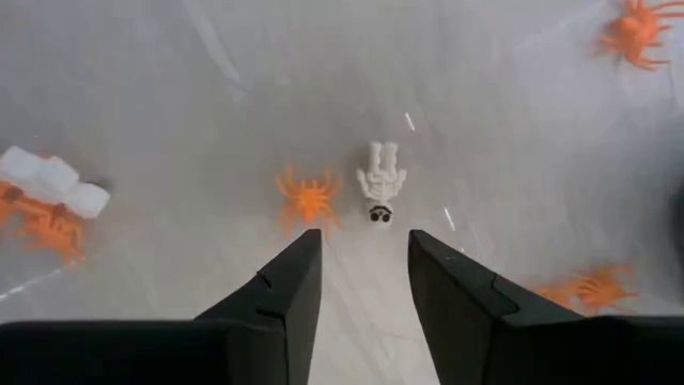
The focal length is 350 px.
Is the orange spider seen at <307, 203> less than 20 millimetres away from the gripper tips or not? No.
